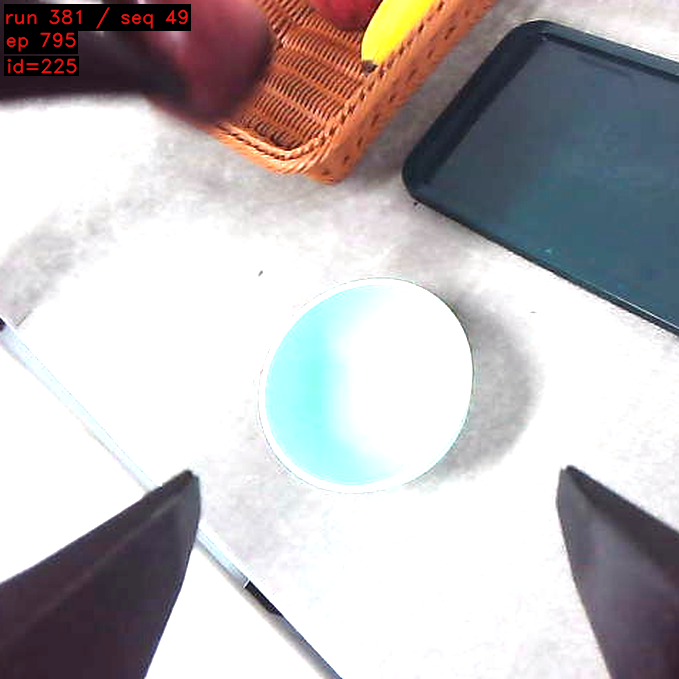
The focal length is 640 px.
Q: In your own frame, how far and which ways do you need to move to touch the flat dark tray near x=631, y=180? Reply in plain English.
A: Shift 6.1 in to the right, 0.7 in up and 11.8 in forward.
